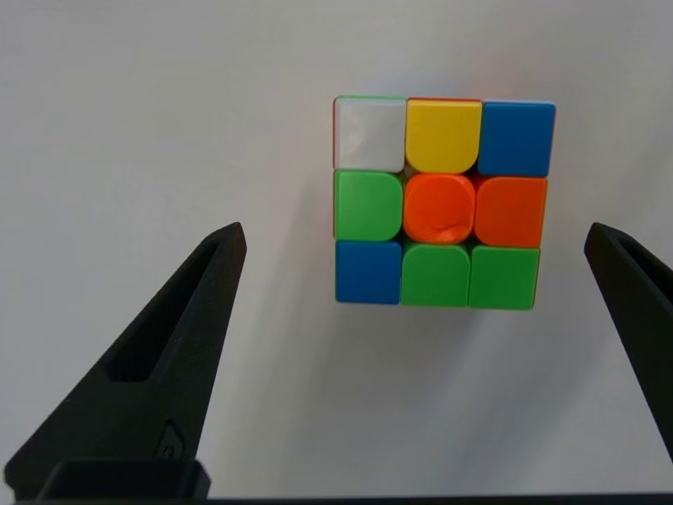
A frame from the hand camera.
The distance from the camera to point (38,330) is 0.219 meters.
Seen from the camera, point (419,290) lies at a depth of 0.121 meters.
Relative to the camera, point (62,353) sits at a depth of 0.221 meters.
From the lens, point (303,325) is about 0.196 meters away.
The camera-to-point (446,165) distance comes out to 0.111 meters.
